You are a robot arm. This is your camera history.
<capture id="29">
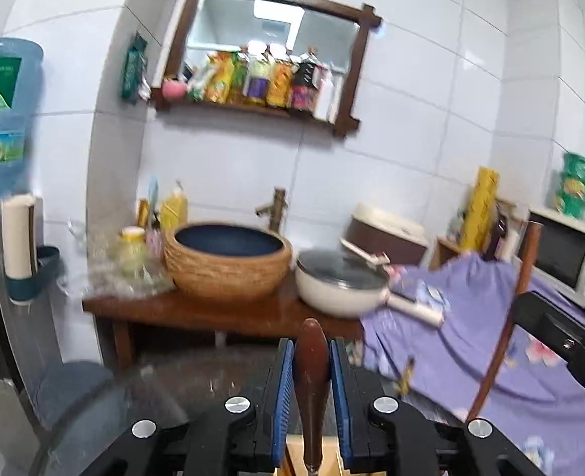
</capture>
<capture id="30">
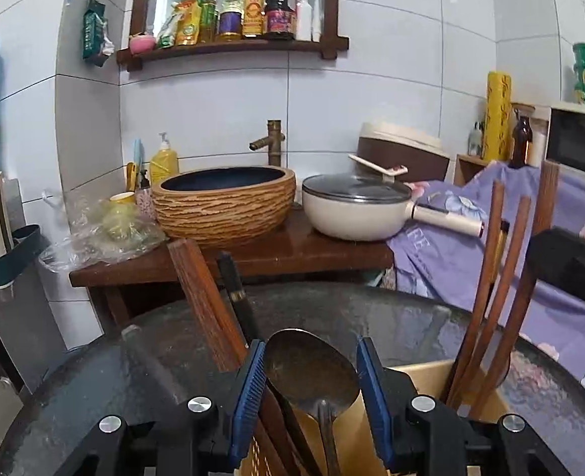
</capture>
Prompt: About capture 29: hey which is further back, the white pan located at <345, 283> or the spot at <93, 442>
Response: white pan located at <345, 283>

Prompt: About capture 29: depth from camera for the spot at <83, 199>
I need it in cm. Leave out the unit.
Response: 67.1

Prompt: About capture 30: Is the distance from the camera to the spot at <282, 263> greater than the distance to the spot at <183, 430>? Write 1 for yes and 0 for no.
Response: 1

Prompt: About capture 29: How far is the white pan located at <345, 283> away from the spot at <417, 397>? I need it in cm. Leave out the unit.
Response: 35.1

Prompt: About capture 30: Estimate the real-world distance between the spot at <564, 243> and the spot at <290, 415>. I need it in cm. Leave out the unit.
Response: 15.2

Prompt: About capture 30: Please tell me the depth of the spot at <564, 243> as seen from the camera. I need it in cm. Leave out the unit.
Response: 7.0

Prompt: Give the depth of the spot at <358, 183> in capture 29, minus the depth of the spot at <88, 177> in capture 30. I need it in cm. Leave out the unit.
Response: 45.8

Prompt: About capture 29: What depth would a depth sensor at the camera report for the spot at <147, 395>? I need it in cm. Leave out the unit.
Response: 45.1

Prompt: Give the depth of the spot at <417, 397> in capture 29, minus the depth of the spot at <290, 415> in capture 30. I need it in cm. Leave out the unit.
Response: 40.9

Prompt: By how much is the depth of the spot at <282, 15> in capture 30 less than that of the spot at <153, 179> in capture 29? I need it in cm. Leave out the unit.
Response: 29.5

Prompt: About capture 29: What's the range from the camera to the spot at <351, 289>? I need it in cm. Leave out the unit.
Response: 78.9

